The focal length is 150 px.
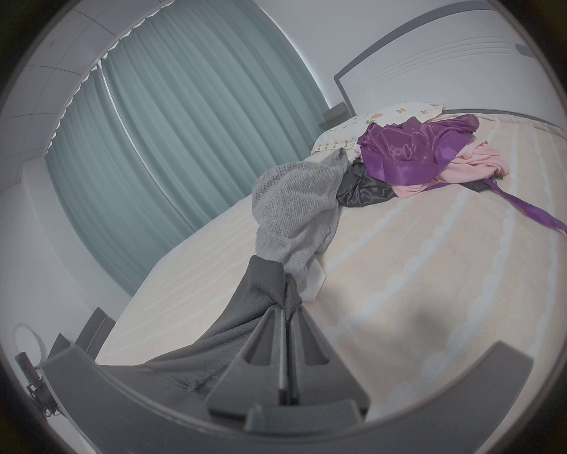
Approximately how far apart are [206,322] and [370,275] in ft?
0.827

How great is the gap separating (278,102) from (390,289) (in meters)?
1.519

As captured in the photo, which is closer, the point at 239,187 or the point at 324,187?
the point at 324,187

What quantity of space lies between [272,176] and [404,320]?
261mm

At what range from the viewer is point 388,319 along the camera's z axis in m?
0.103

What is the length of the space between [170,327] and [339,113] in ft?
5.096

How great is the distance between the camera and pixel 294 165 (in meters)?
0.264

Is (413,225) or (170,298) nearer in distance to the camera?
(413,225)

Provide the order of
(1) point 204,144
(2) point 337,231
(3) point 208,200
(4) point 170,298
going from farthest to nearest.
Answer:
(3) point 208,200, (1) point 204,144, (4) point 170,298, (2) point 337,231

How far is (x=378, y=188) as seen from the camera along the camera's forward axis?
0.781 ft

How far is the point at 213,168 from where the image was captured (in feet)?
3.957

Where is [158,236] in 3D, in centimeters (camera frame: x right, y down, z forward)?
(-131.5, 9.7, 132.9)

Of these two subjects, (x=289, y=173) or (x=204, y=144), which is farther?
(x=204, y=144)

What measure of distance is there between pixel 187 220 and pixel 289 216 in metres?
1.469

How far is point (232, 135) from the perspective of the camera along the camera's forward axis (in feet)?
3.728

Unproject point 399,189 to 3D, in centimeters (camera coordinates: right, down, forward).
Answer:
(19.3, -6.3, 21.2)

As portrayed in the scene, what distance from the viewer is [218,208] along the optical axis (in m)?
1.347

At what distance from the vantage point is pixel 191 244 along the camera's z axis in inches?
30.06

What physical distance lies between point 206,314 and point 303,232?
218 mm

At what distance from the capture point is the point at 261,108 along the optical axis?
1.092m

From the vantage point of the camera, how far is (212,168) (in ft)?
3.954

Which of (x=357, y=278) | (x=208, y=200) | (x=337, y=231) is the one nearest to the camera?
(x=357, y=278)

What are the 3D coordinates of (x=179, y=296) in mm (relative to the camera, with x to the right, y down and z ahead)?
(-277, 184, 335)
